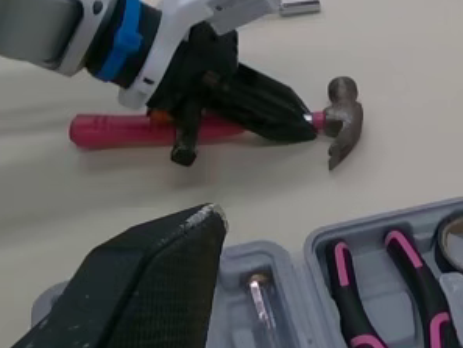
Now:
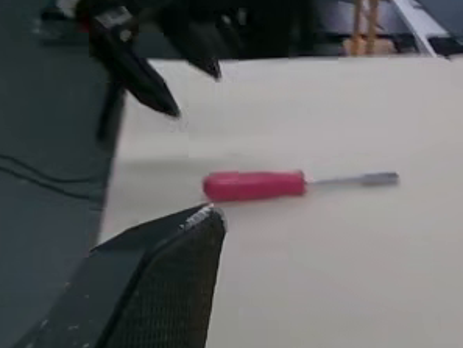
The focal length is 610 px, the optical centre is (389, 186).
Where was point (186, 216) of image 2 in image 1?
on the gripper
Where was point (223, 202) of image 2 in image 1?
hidden
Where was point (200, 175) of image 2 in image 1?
hidden
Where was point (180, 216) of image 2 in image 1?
on the gripper
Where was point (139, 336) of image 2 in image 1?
on the gripper
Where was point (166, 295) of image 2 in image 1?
on the gripper
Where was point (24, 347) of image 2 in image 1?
on the gripper
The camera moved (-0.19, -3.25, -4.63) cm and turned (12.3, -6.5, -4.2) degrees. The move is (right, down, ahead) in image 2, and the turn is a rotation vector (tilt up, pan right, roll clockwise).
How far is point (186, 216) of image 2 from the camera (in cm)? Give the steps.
Match in image 1: it moves with the camera, so can't triangulate
Depth by eye ≈ 9.1 cm
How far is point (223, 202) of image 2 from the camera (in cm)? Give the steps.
Match in image 1: hidden, so can't triangulate
Depth by eye ≈ 51.7 cm
